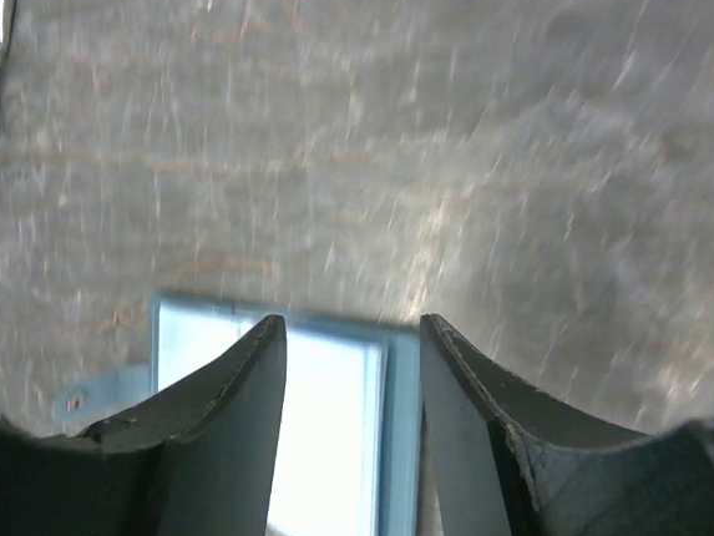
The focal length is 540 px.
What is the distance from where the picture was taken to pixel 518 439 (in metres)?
0.066

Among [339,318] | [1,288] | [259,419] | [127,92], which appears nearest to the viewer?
[259,419]

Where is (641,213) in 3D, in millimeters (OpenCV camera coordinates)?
(98, -19, 185)

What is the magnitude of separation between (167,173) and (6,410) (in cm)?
21.9

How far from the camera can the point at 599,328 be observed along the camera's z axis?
194mm

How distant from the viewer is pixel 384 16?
0.223m

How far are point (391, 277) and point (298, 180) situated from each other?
0.207ft

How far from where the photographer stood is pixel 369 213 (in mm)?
232

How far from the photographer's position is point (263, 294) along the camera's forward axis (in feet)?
0.855

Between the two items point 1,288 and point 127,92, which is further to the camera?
point 1,288

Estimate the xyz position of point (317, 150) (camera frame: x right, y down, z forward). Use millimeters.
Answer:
(-18, -53, 242)

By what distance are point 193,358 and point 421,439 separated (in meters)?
0.121

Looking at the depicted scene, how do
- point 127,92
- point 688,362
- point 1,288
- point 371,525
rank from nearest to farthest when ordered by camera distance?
point 688,362
point 371,525
point 127,92
point 1,288

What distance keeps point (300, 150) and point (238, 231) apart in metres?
0.052

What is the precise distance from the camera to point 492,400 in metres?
0.086

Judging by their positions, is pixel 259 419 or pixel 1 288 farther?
pixel 1 288

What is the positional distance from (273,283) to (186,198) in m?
0.068

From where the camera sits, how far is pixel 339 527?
0.747ft

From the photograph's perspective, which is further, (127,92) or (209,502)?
(127,92)

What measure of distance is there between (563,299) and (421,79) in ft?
0.339

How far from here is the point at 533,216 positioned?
20.1cm

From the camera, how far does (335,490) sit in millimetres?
228

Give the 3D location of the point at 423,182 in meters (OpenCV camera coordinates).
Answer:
(0.027, -0.035, 0.220)
